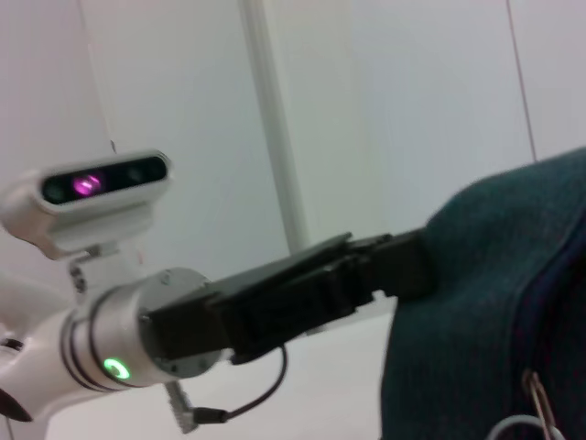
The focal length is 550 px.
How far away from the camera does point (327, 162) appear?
3.353 feet

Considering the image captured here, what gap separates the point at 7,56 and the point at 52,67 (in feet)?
0.290

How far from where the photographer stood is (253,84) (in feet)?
3.814

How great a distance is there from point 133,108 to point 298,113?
0.343 m

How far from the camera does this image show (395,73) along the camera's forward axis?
2.545 ft

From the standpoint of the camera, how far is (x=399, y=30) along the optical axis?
744 millimetres

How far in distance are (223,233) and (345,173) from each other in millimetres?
307

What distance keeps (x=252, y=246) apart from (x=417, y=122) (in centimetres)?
50.1

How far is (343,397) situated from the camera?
52.3cm

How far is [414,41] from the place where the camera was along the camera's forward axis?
72.3cm

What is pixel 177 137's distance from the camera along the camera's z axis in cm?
113.5

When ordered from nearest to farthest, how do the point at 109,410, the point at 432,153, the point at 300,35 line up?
the point at 109,410 → the point at 432,153 → the point at 300,35

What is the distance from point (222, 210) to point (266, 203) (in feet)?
0.299

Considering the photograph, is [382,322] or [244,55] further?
[244,55]

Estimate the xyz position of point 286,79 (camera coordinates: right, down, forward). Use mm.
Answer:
(-26, -284, 1105)

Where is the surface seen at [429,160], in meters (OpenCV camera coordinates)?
(0.177, -0.083, 0.754)

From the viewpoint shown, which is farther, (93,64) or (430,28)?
(93,64)

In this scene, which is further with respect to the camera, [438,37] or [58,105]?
[58,105]

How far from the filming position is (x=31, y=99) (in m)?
1.131

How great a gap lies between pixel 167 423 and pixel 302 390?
0.446ft

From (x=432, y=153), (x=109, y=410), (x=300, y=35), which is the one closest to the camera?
(x=109, y=410)

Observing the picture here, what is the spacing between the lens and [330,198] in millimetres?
1044

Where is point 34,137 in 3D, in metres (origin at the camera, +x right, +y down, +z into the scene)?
(-0.532, -0.171, 1.126)
